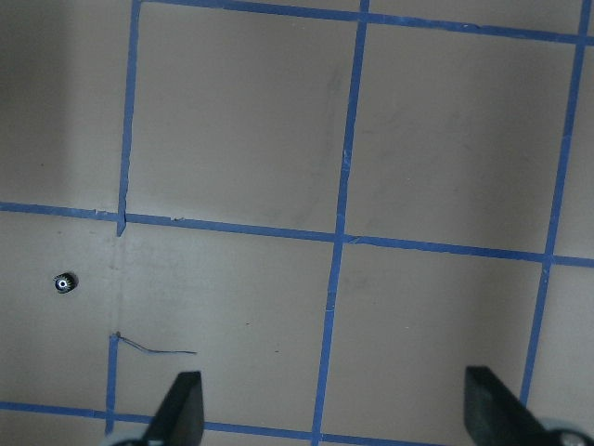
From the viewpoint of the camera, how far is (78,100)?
1.549 ft

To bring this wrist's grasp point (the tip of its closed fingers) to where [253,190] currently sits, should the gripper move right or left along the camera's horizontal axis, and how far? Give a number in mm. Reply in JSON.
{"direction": "left", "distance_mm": 62}

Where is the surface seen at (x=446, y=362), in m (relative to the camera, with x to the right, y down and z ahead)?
(0.172, 0.163, 0.503)

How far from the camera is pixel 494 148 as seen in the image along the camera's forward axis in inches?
18.68

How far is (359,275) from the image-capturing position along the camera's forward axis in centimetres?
49.2

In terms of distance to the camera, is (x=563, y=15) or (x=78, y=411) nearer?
(x=563, y=15)

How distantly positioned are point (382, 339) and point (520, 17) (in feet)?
1.257

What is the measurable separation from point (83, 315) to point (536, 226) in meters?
0.528

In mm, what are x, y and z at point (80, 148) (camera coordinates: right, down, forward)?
(-242, -83, 478)

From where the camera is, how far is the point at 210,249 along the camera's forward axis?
490 mm

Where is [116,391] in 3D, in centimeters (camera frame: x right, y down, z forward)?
(-21.6, 20.0, 51.1)

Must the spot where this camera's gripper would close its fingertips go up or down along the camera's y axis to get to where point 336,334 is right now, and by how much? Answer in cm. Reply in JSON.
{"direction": "down", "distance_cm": 7.2}

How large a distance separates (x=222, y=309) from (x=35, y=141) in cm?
28.0

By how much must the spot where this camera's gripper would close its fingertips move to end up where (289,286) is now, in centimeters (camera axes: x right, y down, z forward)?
(-2.3, 1.5, 33.4)

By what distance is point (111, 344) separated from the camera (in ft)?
1.654

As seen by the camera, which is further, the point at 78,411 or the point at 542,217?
the point at 78,411

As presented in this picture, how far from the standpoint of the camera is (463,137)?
1.553 feet

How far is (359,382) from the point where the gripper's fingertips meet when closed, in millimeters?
375

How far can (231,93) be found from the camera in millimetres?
470

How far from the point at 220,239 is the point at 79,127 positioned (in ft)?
0.647

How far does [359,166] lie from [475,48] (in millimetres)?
175

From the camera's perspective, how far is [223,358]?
1.657ft

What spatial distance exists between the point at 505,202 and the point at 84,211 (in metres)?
0.471

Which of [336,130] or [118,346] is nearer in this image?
[336,130]

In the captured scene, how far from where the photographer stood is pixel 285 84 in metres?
0.468
